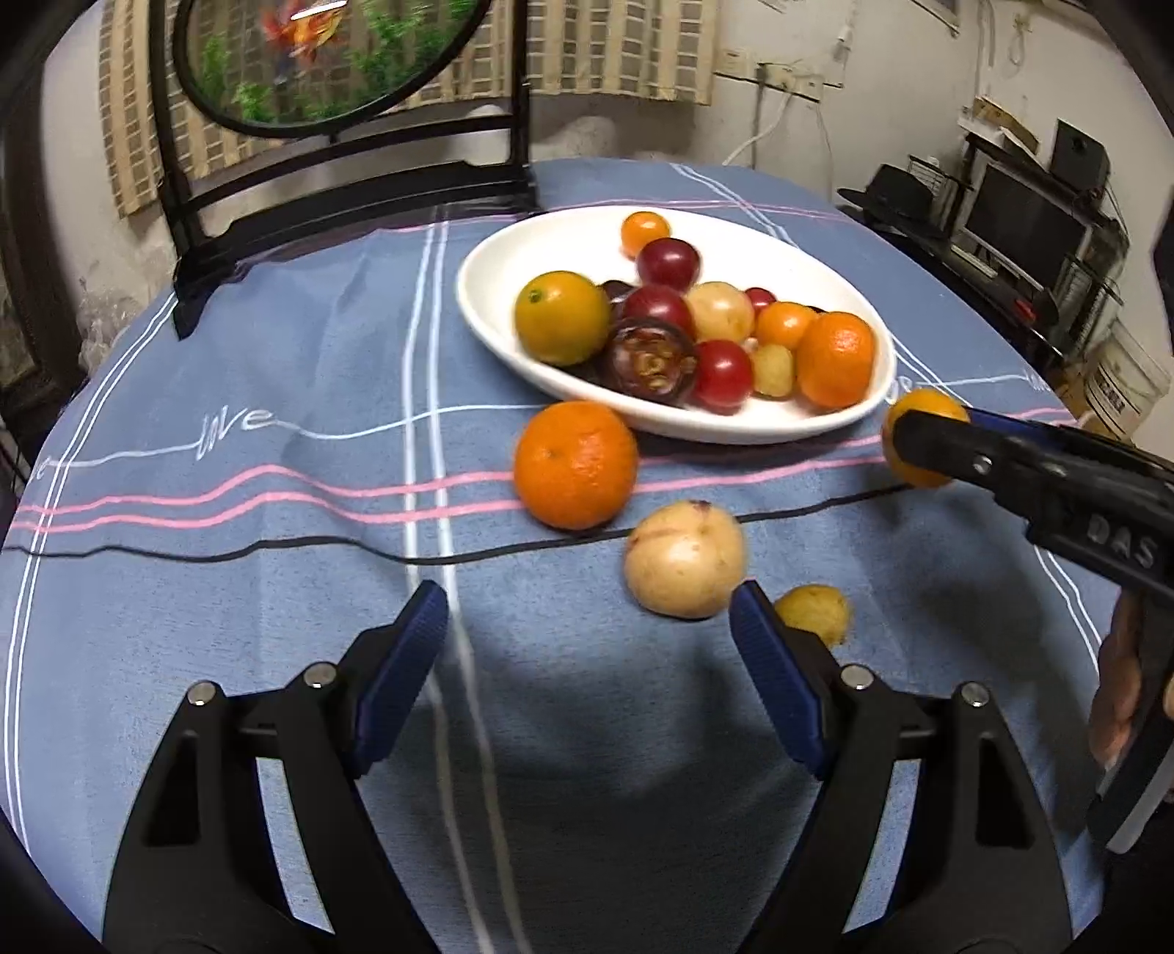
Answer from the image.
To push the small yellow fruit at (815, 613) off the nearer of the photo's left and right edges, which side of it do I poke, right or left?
Left.

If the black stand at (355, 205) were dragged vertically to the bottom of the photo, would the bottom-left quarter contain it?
Yes.

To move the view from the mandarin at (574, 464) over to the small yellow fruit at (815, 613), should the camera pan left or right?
Right.

